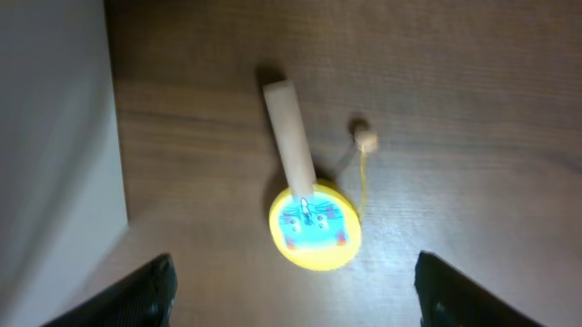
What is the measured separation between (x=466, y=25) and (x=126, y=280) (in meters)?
0.183

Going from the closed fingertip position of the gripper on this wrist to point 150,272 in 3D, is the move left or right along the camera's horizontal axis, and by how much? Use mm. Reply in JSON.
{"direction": "left", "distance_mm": 38}

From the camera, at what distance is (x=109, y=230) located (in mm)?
154

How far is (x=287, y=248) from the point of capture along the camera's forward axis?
0.549ft

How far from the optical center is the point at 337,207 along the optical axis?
15.5 cm

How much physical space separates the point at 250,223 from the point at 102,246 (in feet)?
0.255

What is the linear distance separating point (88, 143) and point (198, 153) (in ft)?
0.165

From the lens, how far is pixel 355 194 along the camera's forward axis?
0.574 ft

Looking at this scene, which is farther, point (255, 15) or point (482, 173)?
point (482, 173)

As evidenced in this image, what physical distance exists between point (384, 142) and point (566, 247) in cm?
15.8

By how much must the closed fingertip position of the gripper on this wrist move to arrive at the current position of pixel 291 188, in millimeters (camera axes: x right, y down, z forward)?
(2, -21, 62)

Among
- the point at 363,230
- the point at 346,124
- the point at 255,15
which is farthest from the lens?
the point at 363,230

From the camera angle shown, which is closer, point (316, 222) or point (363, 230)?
point (316, 222)

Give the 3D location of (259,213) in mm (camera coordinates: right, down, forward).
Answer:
(-17, 30, 174)

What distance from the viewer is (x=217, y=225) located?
17.4cm

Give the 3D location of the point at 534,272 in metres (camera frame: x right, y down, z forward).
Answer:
(0.173, 0.077, 0.206)

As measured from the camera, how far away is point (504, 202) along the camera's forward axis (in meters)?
0.185

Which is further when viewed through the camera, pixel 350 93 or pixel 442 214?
pixel 442 214

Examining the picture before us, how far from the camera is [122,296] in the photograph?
0.070m

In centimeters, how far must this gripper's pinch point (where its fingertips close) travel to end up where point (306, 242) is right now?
7.1

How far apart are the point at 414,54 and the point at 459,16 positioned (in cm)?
2.8

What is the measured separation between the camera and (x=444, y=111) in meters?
0.163

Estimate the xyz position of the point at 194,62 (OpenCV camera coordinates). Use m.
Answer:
(-0.047, -0.050, 0.145)

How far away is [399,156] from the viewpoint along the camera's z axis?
0.556ft

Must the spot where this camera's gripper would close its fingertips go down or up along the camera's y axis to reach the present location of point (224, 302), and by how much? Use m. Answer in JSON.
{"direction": "down", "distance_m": 0.056}

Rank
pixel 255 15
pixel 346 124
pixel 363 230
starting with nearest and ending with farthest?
pixel 255 15 → pixel 346 124 → pixel 363 230

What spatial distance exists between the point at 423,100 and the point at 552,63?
0.241 feet
